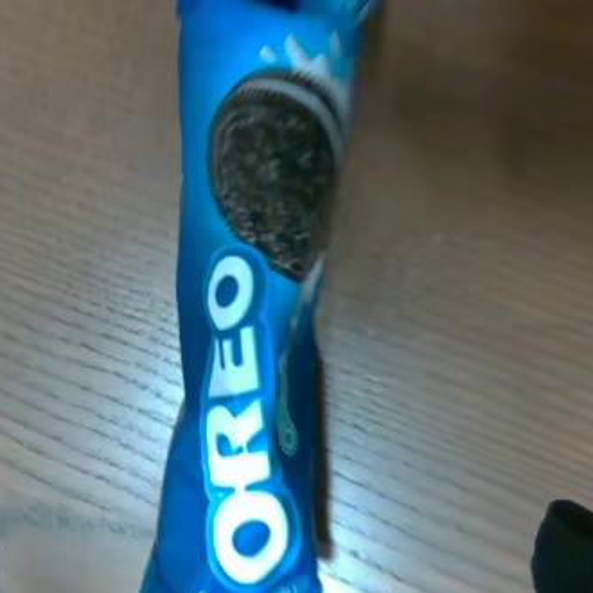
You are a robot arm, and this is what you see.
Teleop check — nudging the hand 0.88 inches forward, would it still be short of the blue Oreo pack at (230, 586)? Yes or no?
Yes.
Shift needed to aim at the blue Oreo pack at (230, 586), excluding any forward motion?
0.3 inches to the left / 2.2 inches down.
